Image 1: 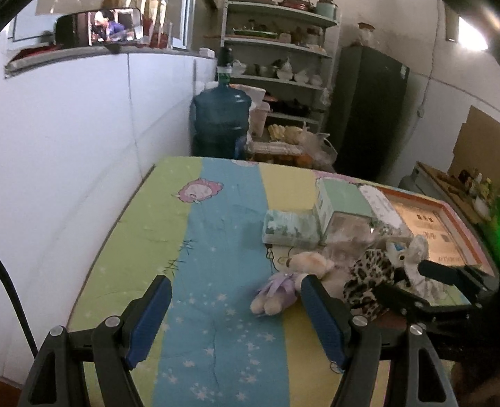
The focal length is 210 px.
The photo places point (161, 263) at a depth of 0.25 m.
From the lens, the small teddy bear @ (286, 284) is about 0.19 m away.
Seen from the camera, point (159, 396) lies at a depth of 0.12 m.
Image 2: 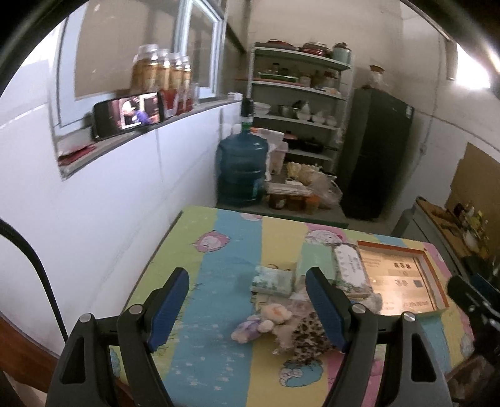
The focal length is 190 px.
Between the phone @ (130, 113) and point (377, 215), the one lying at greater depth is point (377, 215).
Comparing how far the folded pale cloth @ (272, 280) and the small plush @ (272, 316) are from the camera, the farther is the folded pale cloth.
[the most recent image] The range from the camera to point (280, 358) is 0.25 m.
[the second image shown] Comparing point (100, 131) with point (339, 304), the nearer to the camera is point (339, 304).
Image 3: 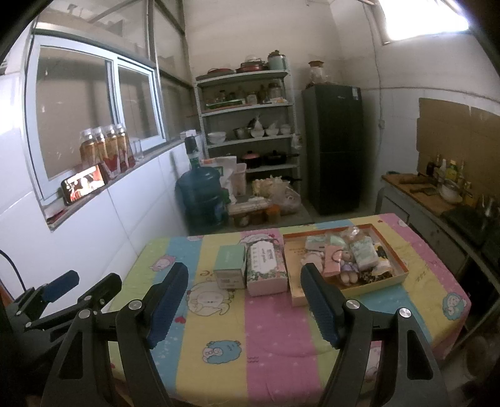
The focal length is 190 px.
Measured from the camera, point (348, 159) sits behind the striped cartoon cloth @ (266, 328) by 1.49 m.
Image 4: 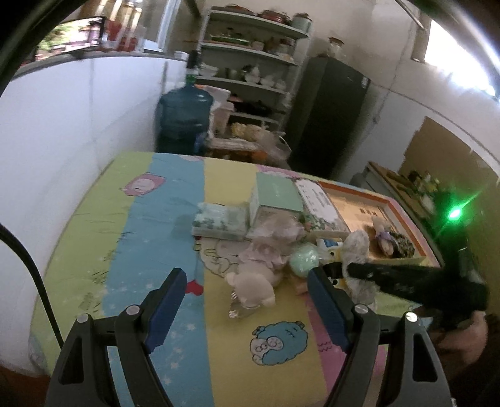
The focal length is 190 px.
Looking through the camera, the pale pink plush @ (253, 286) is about 0.20 m away.
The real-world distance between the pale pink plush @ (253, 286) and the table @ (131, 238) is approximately 0.18 m.
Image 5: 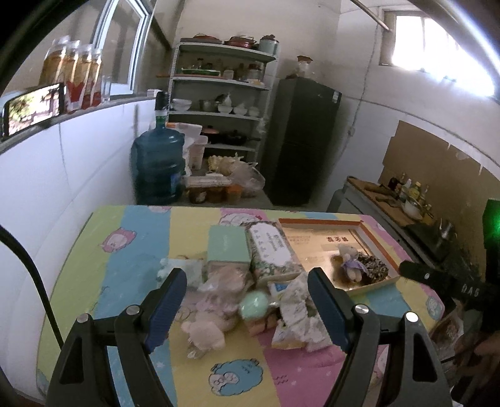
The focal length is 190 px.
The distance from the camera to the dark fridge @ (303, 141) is 1.84 m.
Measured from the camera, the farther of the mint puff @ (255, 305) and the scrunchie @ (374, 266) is the scrunchie.
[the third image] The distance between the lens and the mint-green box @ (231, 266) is 0.41 m.
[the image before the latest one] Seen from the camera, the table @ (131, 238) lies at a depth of 0.24 m.
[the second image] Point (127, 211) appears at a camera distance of 0.31 m.
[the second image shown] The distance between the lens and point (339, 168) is 2.07 m.
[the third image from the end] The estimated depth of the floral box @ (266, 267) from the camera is 0.40 m.
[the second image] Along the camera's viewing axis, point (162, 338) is 0.07 m out.
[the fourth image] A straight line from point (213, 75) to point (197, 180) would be 1.68 m long.
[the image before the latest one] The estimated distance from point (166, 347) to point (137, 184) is 0.29 m.
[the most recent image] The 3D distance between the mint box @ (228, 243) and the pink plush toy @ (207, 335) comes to 0.15 m.
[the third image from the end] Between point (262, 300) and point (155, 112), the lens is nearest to point (262, 300).
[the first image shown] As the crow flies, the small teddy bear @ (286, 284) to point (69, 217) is 0.26 m.
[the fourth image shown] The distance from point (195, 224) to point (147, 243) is 0.08 m.
